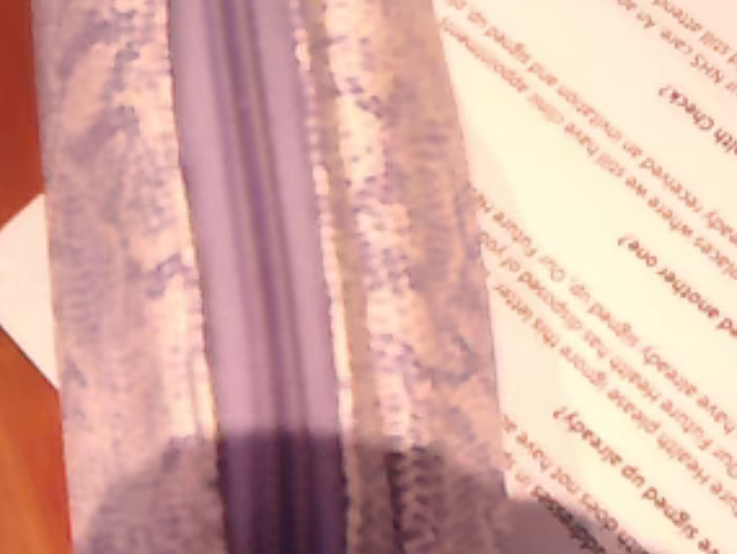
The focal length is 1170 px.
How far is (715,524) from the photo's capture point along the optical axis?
186 millimetres

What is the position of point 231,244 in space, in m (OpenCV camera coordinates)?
(-0.013, -0.003, 0.115)

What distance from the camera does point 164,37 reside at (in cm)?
12.8

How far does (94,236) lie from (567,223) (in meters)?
0.103

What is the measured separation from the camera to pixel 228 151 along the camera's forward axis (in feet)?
0.394

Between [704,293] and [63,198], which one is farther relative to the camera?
[704,293]

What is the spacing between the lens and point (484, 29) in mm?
226

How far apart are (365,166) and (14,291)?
11.1 centimetres

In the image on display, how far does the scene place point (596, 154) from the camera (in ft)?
0.701

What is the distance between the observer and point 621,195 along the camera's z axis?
21.0 cm

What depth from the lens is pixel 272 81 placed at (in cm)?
12.3

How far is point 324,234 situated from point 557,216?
0.100 m

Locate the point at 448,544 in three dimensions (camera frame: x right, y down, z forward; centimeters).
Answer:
(0.8, 2.5, 11.0)

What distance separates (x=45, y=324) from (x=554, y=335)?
0.090m

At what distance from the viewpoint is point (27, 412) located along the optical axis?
203 mm

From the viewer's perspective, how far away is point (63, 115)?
0.462ft

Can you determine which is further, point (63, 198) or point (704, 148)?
point (704, 148)

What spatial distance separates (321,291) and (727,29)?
0.443ft

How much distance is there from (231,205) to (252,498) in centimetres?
3.0

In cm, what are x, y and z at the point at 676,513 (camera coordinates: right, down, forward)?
(4.9, 3.8, 18.7)
